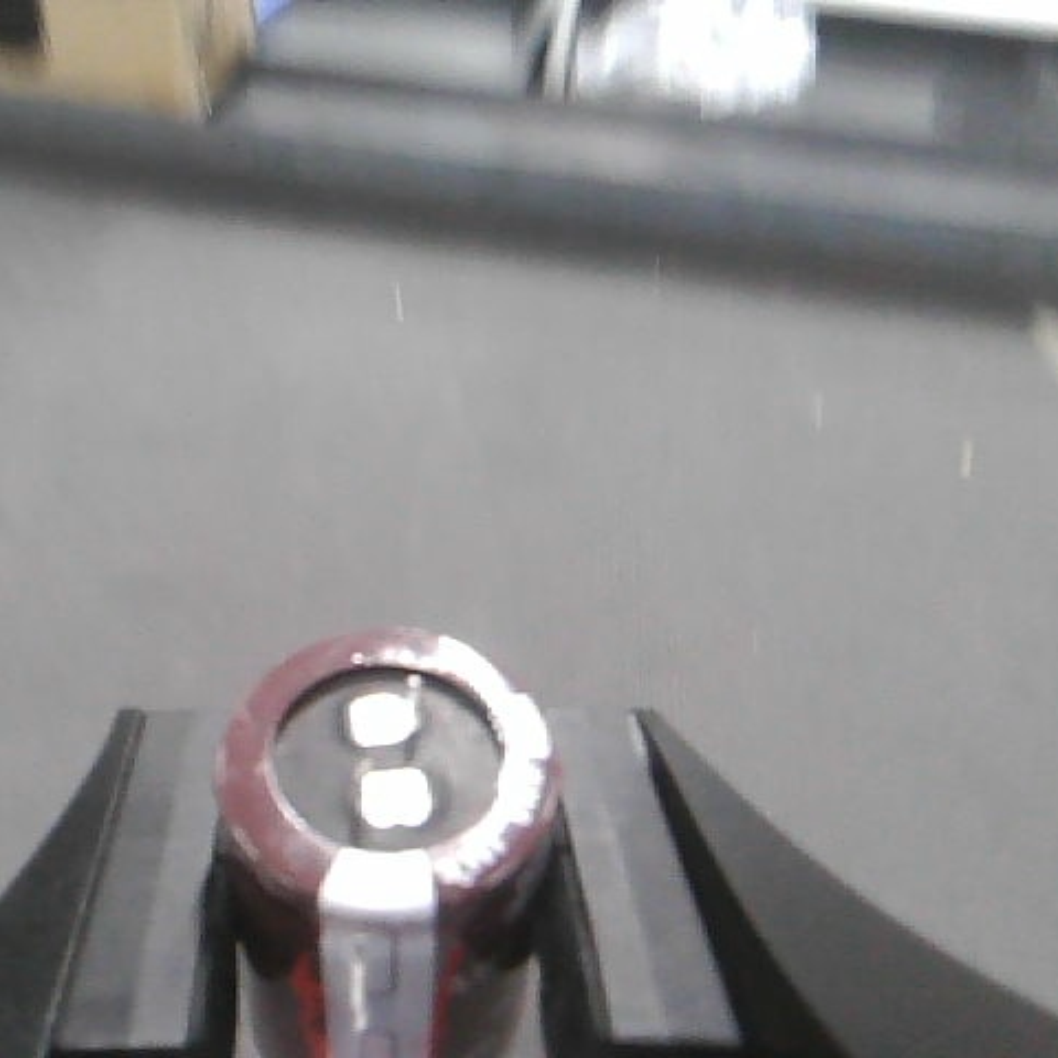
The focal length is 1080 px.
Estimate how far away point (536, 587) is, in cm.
59.3
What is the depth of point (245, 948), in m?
0.091
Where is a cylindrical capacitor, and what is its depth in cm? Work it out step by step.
Pixel: (382, 772)
Edges: (221, 844), (552, 844)
Span in the image = 552 - 221 = 331 px
True span ≈ 2.7 cm
Distance from the camera = focal length × true span / span in the image = 1080 × 2.7 / 331 = 8.8 cm
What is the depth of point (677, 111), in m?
1.113
